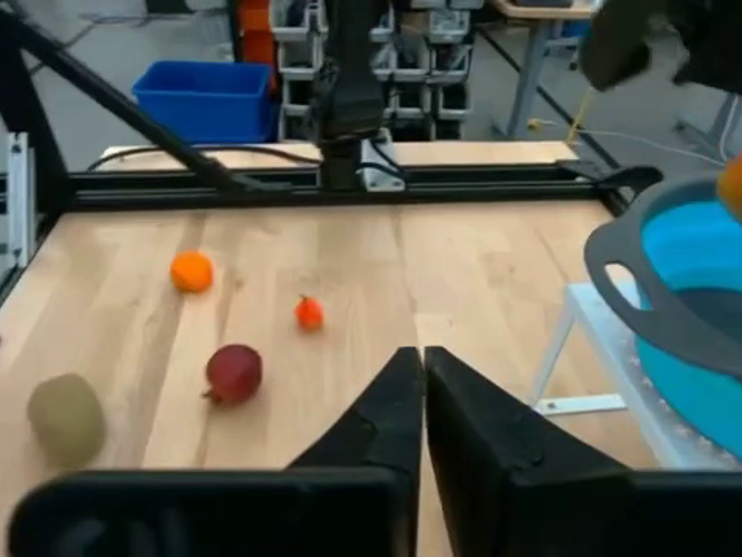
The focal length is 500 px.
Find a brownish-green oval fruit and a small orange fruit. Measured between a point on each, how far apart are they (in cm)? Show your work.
Brownish-green oval fruit: at (67, 420), depth ≈ 36.4 cm
Small orange fruit: at (190, 271), depth ≈ 52.4 cm
Difference in the image plane ≈ 11.6 cm
Depth difference = 52.4 − 36.4 = 16.0 cm
Distance = √(difference in the image plane² + depth difference²) = √(11.6² + 16.0²) = 19.8 cm
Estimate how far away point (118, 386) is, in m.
0.438
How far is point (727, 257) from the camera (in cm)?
31.4
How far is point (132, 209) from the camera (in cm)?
64.8
